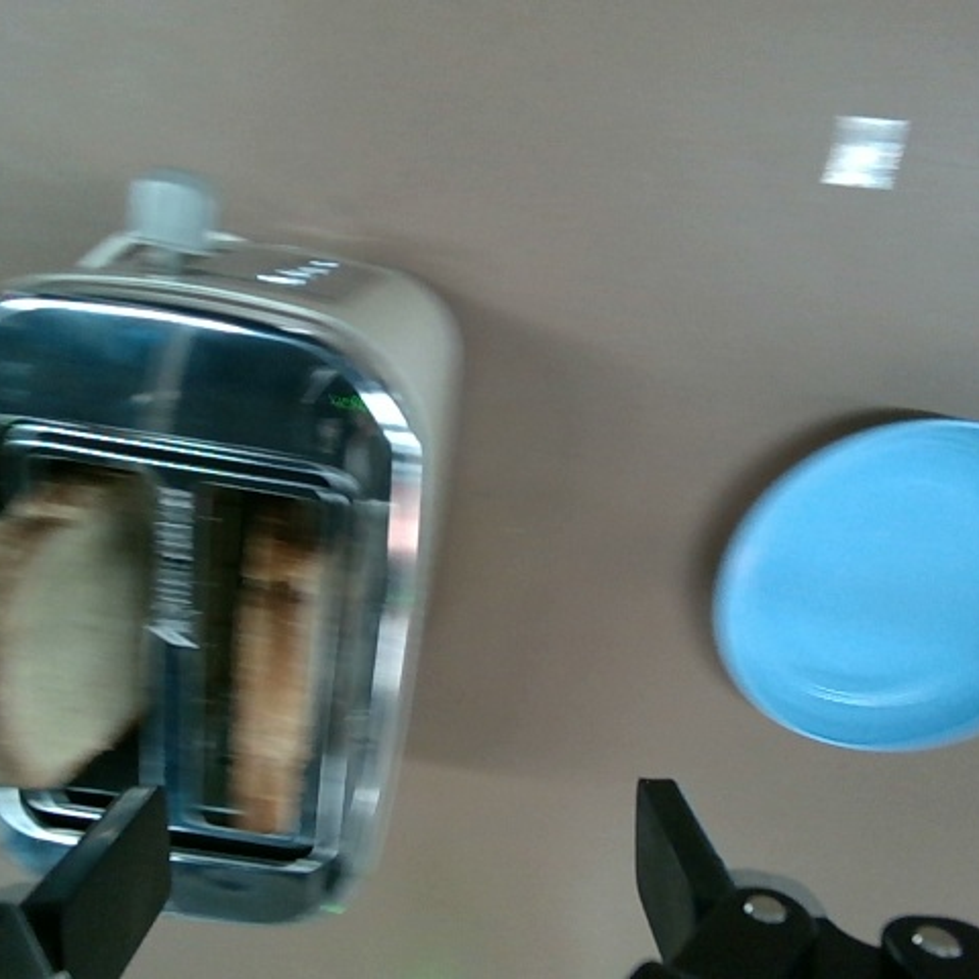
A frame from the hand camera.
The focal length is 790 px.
> Is it untrue that the bread slice at (x=39, y=612) is not left of the toaster at (x=221, y=368)? Format: JSON
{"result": "yes"}
> If motion from the toaster at (x=221, y=368)'s position to the bread slice at (x=39, y=612)'s position continued one more equal step, would it end up to the right or left of the bread slice at (x=39, y=612)? Format: JSON
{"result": "left"}
